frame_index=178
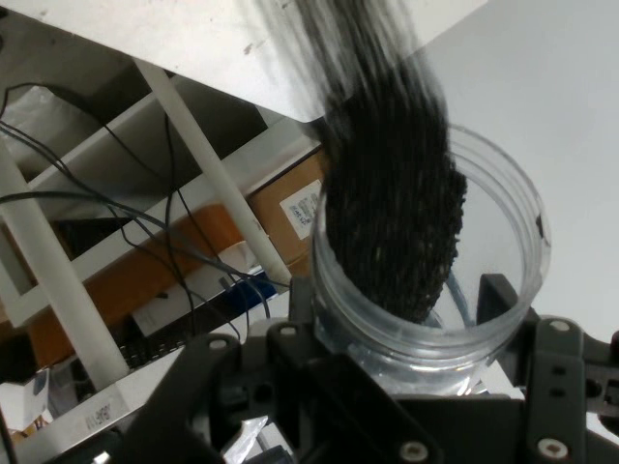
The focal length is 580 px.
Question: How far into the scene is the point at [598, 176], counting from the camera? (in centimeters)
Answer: The point at [598, 176] sits about 91.3 cm away.

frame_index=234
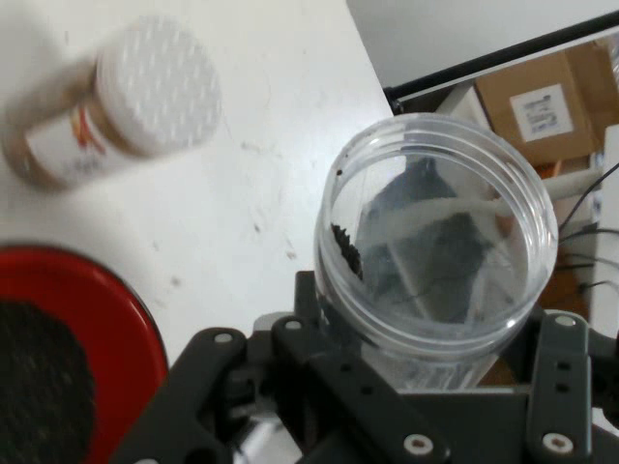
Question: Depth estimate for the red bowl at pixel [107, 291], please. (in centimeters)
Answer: Approximately 31.3 cm.

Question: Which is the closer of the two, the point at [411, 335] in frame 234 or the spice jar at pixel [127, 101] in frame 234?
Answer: The nearer one is the point at [411, 335] in frame 234.

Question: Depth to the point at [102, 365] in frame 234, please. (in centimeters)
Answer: The depth is 33.6 cm.

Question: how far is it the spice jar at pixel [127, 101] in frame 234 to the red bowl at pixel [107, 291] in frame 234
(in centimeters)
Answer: About 10.4 cm, straight-line.

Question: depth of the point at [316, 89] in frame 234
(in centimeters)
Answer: 59.6 cm, roughly.

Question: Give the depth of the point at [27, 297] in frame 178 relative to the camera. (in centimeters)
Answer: It's 129.4 cm away.

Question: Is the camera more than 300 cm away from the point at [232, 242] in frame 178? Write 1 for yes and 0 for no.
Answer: 0

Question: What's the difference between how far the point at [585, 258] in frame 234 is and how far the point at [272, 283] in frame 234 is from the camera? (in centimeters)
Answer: 62.4 cm more distance.

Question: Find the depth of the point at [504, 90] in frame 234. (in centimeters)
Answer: That's 116.4 cm.

